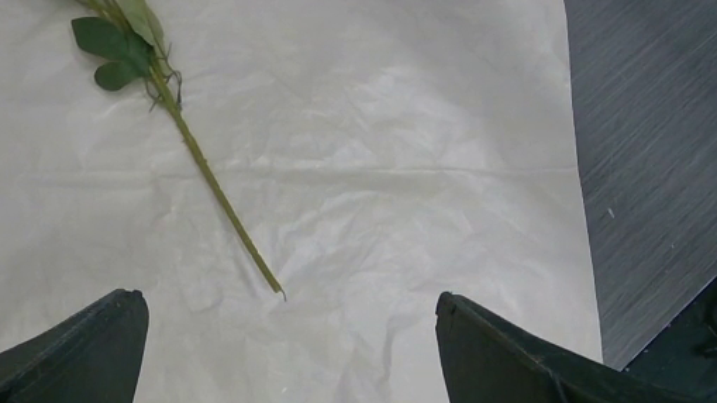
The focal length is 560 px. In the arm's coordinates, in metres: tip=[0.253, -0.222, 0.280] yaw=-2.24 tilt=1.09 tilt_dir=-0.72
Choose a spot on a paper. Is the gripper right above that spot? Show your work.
Paper: pixel (372, 44)
Going straight down, the gripper lands at: (261, 335)
Gap right in the picture: about 0.089 m
Gap up in the picture: about 0.236 m
Picture right, in the arm's axes = (cos(yaw), sin(yaw)) = (cos(-2.24), sin(-2.24)) = (-0.620, -0.784)
Picture up, in the arm's axes = (-sin(yaw), cos(yaw)) = (0.784, -0.620)
Move = gap right * picture right + gap up * picture up = 0.089 * (-0.620, -0.784) + 0.236 * (0.784, -0.620) = (0.130, -0.216) m
New position = tip + move = (0.253, -0.222) + (0.130, -0.216) = (0.383, -0.438) m
Distance to move = sqrt(0.130^2 + (-0.216)^2) = 0.252 m
Lined up (within 0.02 m)? 0.252 >= 0.02, so no
